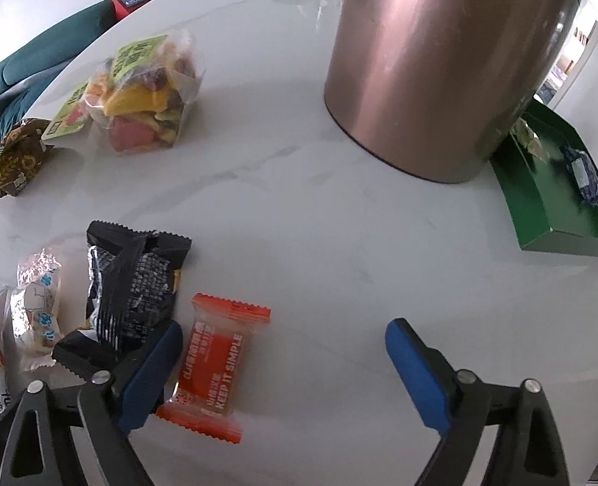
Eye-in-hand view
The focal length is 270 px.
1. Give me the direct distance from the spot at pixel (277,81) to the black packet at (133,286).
About 18.5 centimetres.
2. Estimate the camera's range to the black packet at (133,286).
About 9.7 centimetres.
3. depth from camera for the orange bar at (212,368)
About 9.3 centimetres.
